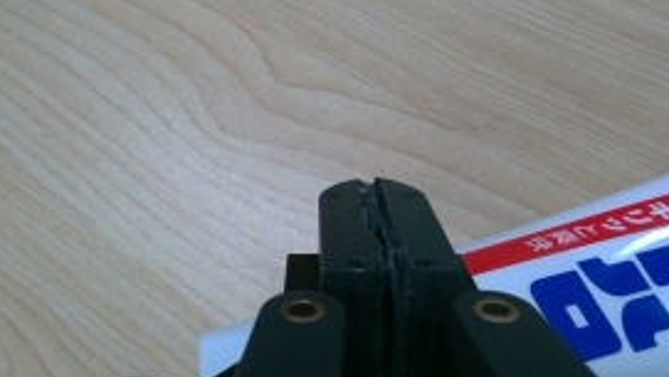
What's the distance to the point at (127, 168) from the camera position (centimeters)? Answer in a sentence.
The camera is separated from the point at (127, 168) by 16.9cm.
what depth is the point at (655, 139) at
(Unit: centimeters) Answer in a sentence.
The point at (655, 139) lies at roughly 15.4cm from the camera.
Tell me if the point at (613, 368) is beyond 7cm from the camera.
yes
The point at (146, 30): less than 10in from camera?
yes
